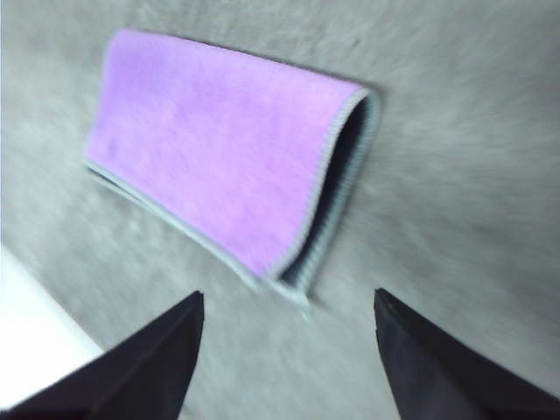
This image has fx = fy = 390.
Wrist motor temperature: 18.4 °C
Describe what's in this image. A folded purple cloth with grey-blue edging lies on a mottled grey surface, with two dark gripper fingers at the bottom and a white object at the lower left.
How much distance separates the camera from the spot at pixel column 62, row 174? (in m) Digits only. 0.369
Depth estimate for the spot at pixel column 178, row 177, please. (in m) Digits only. 0.270
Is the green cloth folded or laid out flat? The cloth is purple, not green, and it's folded.
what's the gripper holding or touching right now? Nothing, as far as I can see.
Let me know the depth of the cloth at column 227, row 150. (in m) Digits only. 0.250
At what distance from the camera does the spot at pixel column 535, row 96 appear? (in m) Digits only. 0.166
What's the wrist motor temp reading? 18.4 °C
